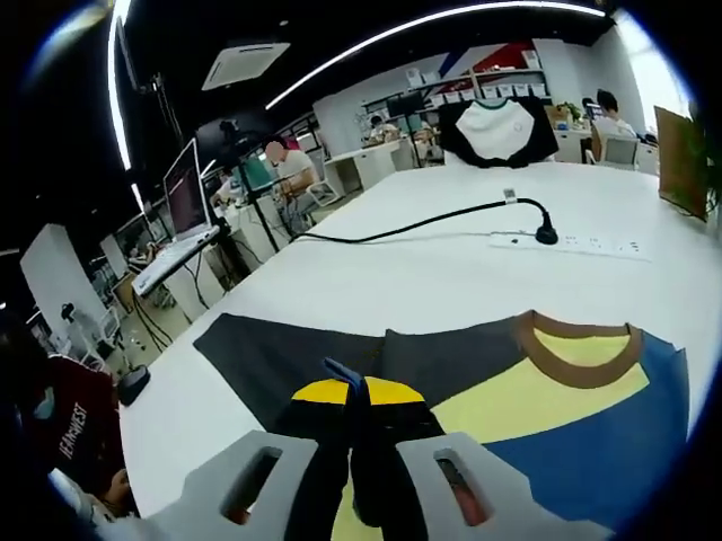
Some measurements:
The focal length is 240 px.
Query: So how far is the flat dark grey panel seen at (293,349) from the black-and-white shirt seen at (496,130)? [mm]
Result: Approx. 944mm.
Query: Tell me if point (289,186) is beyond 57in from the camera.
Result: Yes.
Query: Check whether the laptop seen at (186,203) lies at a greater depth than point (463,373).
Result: Yes.
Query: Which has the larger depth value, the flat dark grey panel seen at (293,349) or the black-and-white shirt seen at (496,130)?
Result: The black-and-white shirt.
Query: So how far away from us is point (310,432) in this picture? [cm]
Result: Approx. 6.1cm.
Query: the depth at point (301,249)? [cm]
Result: Approx. 51.0cm.
